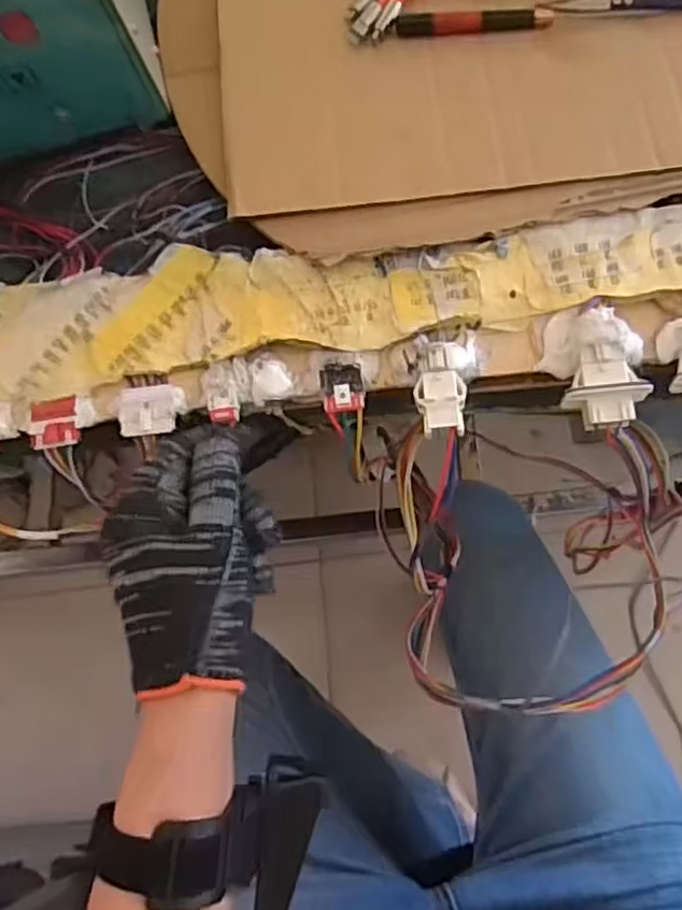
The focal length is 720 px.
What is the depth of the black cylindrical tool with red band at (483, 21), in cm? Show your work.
Edge pixels: (391, 26), (554, 19)
Physical size ≈ 9.8 cm
Size in pixels = √((554 − 391)² + (26 − 19)²) = 163 px
Distance from the camera = focal length × physical size ÷ size in pixels = 720 × 9.8 ÷ 163 = 43.3 cm
